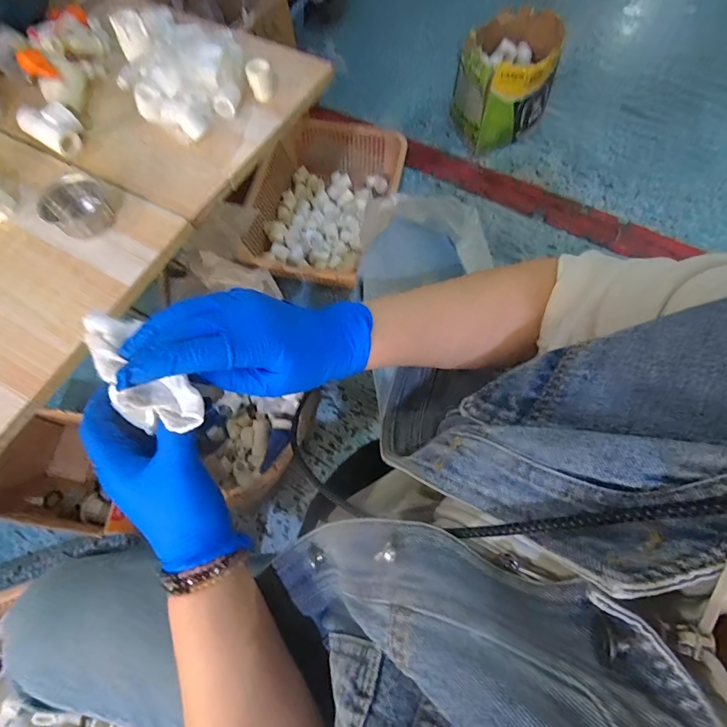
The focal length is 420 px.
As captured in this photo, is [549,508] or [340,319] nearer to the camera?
[549,508]

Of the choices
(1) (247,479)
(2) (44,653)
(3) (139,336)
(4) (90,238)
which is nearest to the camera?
(3) (139,336)

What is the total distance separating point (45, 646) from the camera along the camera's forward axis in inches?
14.38

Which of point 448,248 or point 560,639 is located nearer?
point 560,639

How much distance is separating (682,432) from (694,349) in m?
0.036

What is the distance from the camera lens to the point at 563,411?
0.216 meters

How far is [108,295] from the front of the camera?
489 millimetres

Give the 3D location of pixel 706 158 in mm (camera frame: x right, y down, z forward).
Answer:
(915, -547, 1131)

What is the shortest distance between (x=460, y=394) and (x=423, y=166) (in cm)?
96.5

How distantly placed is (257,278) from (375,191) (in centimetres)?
49.0

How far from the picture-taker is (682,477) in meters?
0.159

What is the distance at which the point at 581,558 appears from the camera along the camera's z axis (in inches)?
6.13

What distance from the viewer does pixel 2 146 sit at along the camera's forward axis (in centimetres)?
58.4

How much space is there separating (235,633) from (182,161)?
22.50 inches

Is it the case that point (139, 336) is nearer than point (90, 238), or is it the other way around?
point (139, 336)

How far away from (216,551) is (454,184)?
44.24 inches

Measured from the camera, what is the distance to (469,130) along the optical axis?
117.3 cm

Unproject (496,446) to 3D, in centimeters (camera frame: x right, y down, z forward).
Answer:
(6.6, 4.1, 21.0)

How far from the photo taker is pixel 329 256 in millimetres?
1040

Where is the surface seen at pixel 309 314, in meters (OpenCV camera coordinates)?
(-0.039, -0.035, 0.306)

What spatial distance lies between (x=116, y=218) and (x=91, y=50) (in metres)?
0.366

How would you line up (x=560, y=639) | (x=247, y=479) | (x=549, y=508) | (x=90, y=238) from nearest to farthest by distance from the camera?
(x=560, y=639)
(x=549, y=508)
(x=90, y=238)
(x=247, y=479)

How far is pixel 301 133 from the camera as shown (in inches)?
44.51
